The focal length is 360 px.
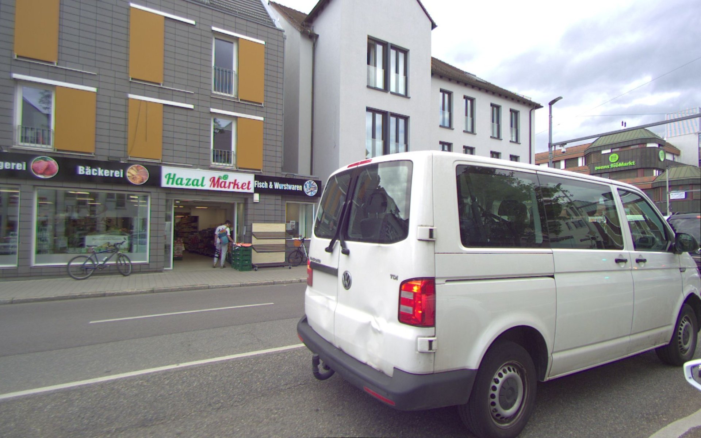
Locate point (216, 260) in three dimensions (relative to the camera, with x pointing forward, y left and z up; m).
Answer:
(13.97, 5.31, -1.45)

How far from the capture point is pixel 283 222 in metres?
13.8

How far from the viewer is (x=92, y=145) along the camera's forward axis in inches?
428

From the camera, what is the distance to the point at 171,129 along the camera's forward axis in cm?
1197

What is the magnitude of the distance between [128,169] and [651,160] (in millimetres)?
64756

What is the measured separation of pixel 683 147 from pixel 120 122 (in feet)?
256

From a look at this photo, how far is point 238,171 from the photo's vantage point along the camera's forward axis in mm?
12947

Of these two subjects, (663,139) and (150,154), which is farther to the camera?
(663,139)

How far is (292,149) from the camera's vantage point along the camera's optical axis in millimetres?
17550

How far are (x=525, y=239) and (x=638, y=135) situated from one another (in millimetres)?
65194

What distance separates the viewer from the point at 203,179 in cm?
1235

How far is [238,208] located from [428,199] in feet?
40.9

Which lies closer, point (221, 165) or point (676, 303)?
point (676, 303)

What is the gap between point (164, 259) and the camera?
12455 mm

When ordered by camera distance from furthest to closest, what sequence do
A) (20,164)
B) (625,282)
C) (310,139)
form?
1. (310,139)
2. (20,164)
3. (625,282)

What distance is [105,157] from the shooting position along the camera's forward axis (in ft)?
36.2

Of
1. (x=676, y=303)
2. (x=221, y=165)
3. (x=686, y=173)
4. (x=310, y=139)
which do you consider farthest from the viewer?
(x=686, y=173)

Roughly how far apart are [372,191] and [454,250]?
1.38 m

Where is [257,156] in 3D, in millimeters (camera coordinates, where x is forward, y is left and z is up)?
(13367, 3574, 2345)

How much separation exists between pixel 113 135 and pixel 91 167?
117cm

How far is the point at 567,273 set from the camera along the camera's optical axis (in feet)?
9.19

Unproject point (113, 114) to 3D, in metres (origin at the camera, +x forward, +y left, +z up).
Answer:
(11.15, 7.43, 3.20)

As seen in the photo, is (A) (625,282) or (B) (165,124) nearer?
(A) (625,282)
